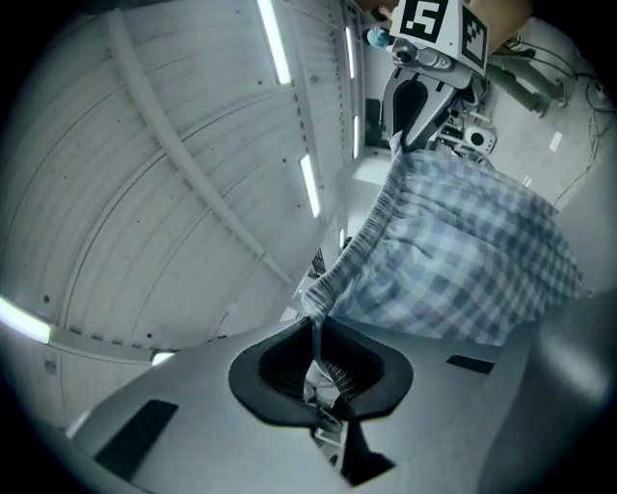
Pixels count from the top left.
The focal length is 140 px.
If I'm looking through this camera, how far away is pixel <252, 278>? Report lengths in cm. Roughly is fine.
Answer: 242 cm
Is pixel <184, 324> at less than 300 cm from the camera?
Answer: Yes
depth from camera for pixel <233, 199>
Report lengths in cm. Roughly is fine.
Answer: 162 cm
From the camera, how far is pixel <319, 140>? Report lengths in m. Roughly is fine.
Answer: 2.74 m
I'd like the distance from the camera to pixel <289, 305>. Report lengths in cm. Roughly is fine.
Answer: 339 cm
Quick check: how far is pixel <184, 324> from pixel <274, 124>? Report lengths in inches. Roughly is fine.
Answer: 117 in
